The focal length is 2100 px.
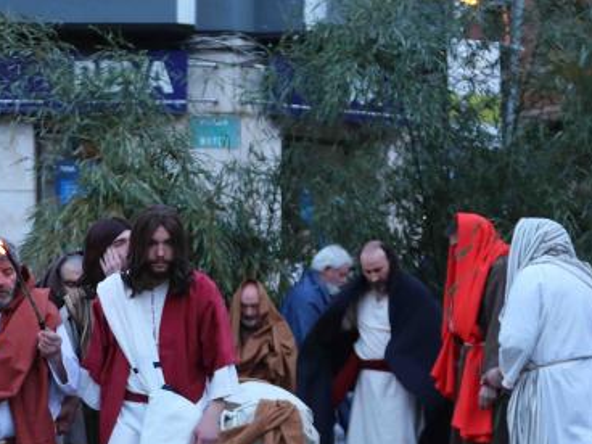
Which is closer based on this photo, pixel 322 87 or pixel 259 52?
pixel 322 87

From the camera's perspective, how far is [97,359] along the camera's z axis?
30.3ft

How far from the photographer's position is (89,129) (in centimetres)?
1588

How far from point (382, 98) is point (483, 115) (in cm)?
79

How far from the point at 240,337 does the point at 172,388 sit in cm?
459

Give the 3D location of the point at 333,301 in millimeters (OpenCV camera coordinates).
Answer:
(254, 536, 14158)

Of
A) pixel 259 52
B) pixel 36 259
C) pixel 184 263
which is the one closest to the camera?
pixel 184 263

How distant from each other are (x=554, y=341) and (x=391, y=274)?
376cm

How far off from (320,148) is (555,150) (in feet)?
6.62

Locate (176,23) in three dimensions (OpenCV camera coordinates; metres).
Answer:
(-1.15, -1.91, 20.30)

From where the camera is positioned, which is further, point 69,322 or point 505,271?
point 505,271

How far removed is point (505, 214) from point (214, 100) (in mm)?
4722

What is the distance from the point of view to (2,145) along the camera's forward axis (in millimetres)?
21054

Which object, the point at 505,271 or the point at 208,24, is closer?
the point at 505,271

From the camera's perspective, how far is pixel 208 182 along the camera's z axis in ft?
52.6

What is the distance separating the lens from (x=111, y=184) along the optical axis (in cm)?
1528

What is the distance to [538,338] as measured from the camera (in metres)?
10.5

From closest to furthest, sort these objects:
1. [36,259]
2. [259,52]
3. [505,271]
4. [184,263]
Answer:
[184,263], [505,271], [36,259], [259,52]

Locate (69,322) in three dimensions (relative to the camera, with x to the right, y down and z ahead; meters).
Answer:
(-1.05, 0.47, 9.75)

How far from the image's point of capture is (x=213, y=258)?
15.4 m

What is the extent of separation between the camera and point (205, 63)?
20582mm

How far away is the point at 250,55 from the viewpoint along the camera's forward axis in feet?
66.4

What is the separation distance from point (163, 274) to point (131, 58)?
7.31 meters
